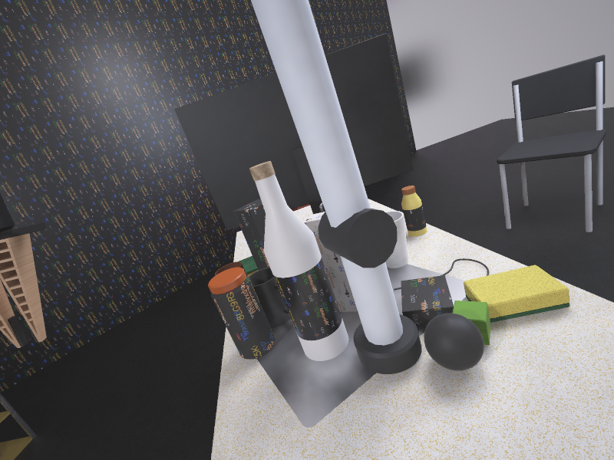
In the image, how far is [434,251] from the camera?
64.4 centimetres

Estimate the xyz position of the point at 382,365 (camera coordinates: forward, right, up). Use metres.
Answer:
(0.387, 0.098, -0.175)

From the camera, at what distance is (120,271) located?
2462 mm

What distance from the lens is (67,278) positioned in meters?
2.246

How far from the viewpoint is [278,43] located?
0.282 m

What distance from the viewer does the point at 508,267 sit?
51.9cm

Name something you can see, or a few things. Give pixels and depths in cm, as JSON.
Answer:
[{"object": "box", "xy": [425, 299], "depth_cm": 46.2}, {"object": "bottle", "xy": [413, 212], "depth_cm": 71.6}, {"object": "jar", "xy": [242, 313], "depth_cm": 47.3}, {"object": "sponge", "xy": [518, 293], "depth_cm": 41.3}]

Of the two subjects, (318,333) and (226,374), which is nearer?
(318,333)

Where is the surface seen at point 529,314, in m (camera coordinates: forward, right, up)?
(0.410, 0.304, -0.116)

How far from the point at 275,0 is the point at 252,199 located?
2.255 feet

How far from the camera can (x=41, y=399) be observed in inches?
71.64

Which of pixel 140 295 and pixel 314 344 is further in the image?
pixel 140 295

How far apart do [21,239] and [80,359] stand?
2499mm

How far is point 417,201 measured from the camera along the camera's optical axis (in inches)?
27.98

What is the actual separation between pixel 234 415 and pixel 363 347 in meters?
0.201

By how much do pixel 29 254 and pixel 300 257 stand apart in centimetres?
27.0

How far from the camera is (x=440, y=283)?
48.7cm

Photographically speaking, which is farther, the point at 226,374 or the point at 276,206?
the point at 226,374
